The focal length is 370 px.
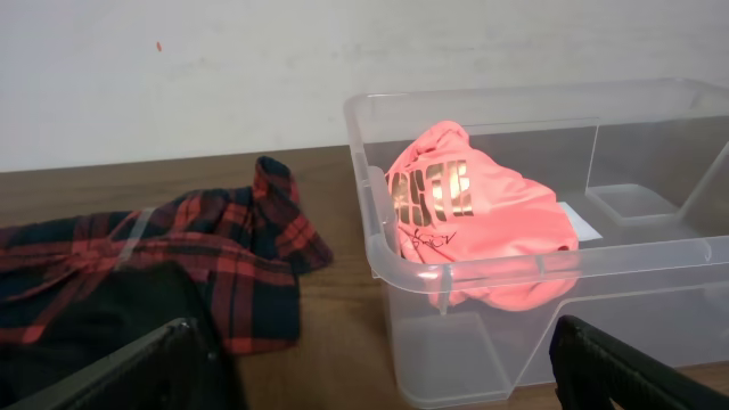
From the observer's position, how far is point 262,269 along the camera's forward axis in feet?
1.022

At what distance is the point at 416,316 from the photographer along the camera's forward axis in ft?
0.636

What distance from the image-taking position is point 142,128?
0.574 meters

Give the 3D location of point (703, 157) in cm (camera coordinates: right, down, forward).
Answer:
(34.8, -5.0, 37.9)

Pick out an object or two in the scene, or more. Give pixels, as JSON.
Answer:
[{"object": "pink garment", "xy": [478, 216]}]

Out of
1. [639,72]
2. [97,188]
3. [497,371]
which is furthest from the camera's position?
[639,72]

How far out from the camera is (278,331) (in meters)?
0.287

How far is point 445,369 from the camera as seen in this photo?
227 millimetres

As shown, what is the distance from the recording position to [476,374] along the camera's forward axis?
236 mm

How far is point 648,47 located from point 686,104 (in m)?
0.295

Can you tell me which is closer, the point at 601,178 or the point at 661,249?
the point at 661,249

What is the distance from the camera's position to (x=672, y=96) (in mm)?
397

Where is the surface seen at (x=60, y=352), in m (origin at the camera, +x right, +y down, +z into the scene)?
(-0.189, 0.091, 0.226)

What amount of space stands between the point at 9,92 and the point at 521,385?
73.8cm

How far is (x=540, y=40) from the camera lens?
58.0 centimetres

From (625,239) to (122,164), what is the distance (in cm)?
69.8

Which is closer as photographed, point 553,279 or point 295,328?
point 553,279

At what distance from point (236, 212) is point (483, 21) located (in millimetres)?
461
